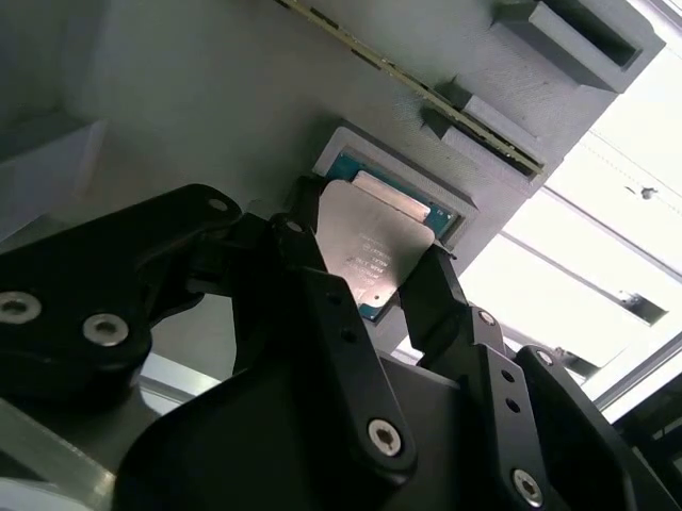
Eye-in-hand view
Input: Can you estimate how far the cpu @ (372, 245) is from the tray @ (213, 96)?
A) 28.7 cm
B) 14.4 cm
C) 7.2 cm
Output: C)
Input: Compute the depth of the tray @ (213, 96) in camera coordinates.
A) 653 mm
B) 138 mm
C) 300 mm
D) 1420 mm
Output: B)
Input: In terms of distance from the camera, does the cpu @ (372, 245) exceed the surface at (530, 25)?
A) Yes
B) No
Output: A)
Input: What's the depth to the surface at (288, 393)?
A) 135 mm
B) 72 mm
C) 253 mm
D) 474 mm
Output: B)
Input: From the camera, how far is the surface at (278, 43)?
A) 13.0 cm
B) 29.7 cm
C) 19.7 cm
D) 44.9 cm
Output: A)
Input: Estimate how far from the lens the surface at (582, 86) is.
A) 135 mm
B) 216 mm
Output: A)
